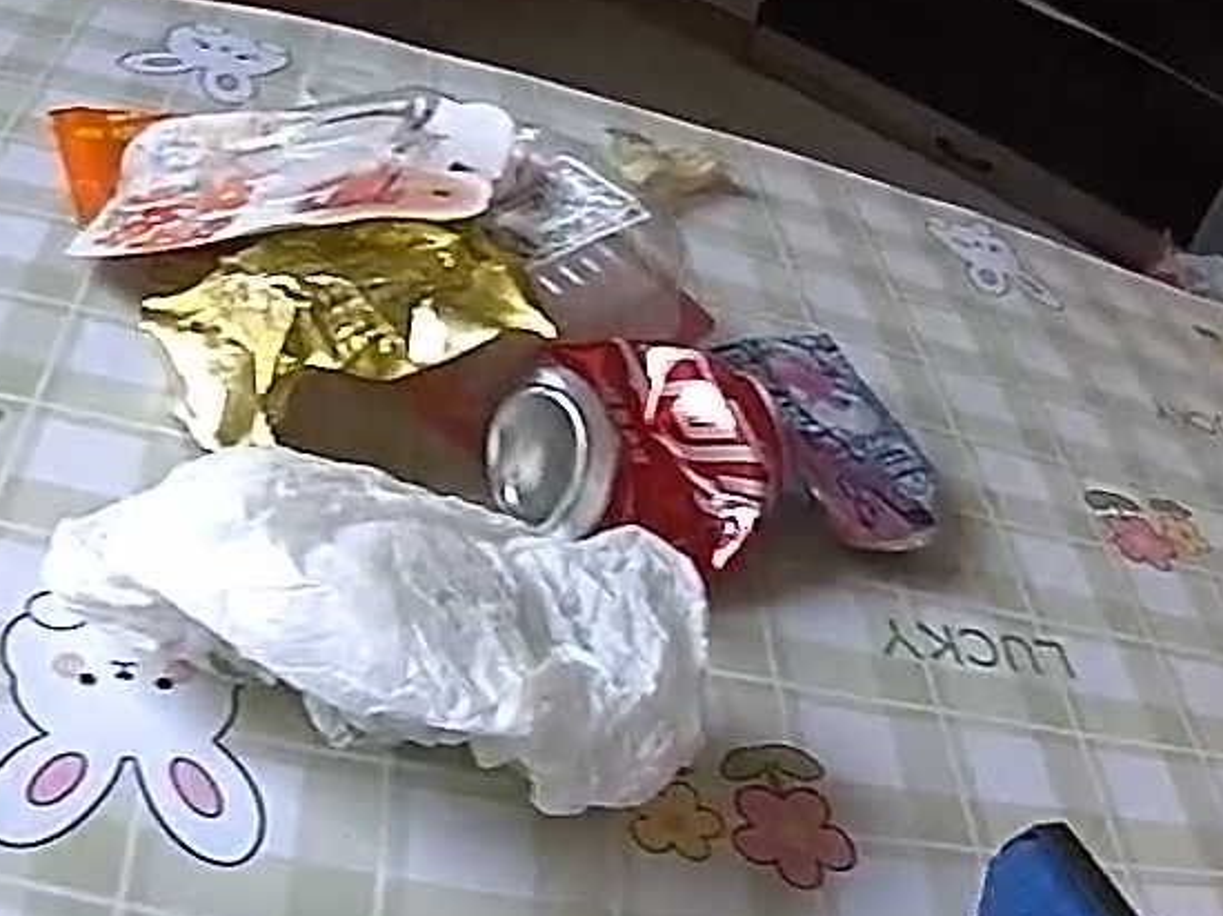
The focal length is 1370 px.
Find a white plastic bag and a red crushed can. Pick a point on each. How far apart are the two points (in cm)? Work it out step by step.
White plastic bag: at (408, 612), depth ~ 32.7 cm
Red crushed can: at (594, 470), depth ~ 43.5 cm
Offset across the image ~ 6.7 cm
Depth offset = 43.5 - 32.7 = 10.8 cm
Distance = sqrt(offset across the image**2 + depth offset**2) = sqrt(6.7**2 + 10.8**2) = 12.7 cm
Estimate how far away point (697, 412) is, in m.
0.48
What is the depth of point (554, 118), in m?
0.76
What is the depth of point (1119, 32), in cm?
208.7
